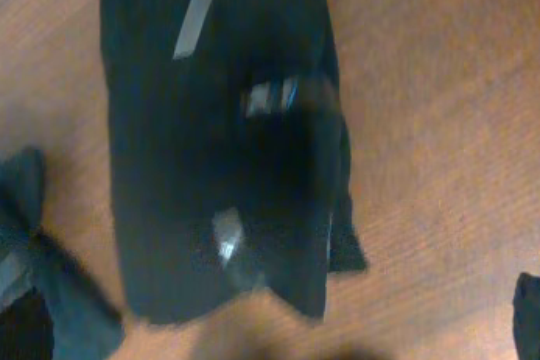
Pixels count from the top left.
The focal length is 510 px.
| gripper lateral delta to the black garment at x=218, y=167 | Left: 0.8 in |
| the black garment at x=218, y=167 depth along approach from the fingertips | 5.0 in |
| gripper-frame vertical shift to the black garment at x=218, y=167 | Down: 1.5 in |
